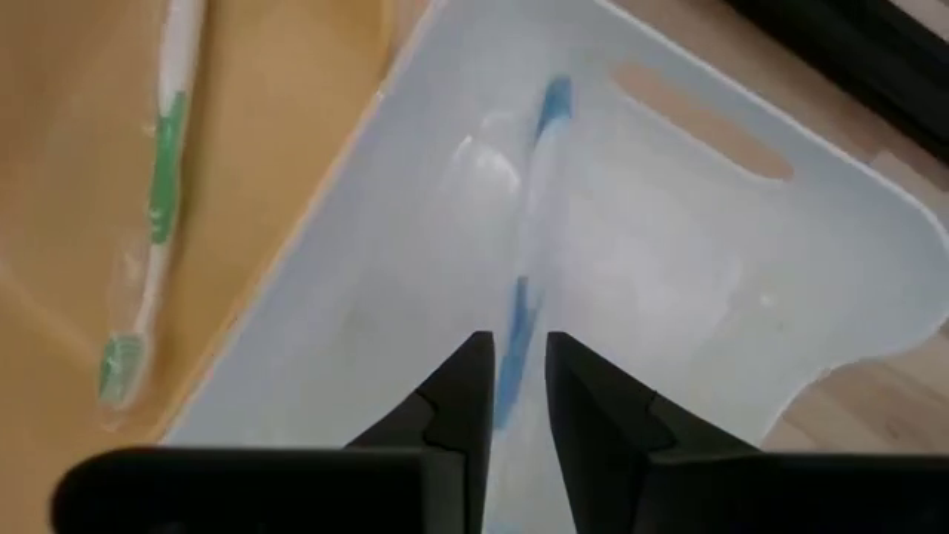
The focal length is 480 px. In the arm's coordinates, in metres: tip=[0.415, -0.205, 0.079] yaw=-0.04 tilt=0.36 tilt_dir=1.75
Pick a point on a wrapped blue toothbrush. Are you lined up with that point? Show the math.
Wrapped blue toothbrush: pixel (530, 236)
Spot straight below the gripper: (518, 316)
Error right in the image: about 0.005 m
Error up in the image: about 0.030 m
Image right, in the arm's axes = (cos(yaw), sin(yaw)) = (cos(-0.04), sin(-0.04)) = (0.999, -0.040)
Image up, in the arm's axes = (-sin(yaw), cos(yaw)) = (0.040, 0.999)
Move = error right * image right + error up * image up = 0.005 * (0.999, -0.040) + 0.030 * (0.040, 0.999) = (0.006, 0.030) m
Goal = tip + move = (0.415, -0.205) + (0.006, 0.030) = (0.421, -0.175) m
Distance to move = sqrt(0.006^2 + 0.030^2) = 0.031 m
Lined up (within 0.02 m)? 0.031 >= 0.02, so no
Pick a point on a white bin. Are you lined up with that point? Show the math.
White bin: pixel (697, 254)
Spot straight below the gripper: (518, 316)
Error right in the image: about 0.069 m
Error up in the image: about 0.024 m
Image right, in the arm's axes = (cos(yaw), sin(yaw)) = (cos(-0.04), sin(-0.04)) = (0.999, -0.040)
Image up, in the arm's axes = (-sin(yaw), cos(yaw)) = (0.040, 0.999)
Move = error right * image right + error up * image up = 0.069 * (0.999, -0.040) + 0.024 * (0.040, 0.999) = (0.070, 0.021) m
Goal = tip + move = (0.415, -0.205) + (0.070, 0.021) = (0.485, -0.184) m
Distance to move = sqrt(0.070^2 + 0.021^2) = 0.073 m
Lined up (within 0.02 m)? 0.073 >= 0.02, so no
